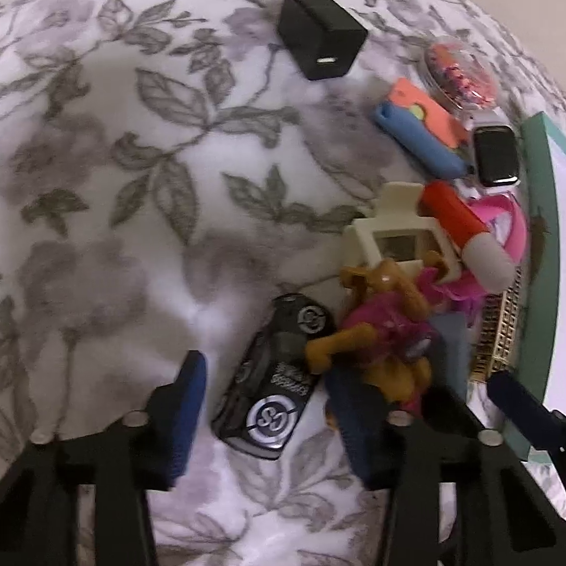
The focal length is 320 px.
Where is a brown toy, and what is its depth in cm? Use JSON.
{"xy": [384, 327], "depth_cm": 10.9}
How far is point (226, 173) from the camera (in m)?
0.147
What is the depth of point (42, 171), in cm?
12.9
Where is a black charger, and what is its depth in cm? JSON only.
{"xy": [323, 37], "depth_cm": 13.0}
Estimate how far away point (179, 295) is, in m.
0.136
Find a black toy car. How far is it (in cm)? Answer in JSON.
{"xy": [265, 400], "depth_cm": 11.2}
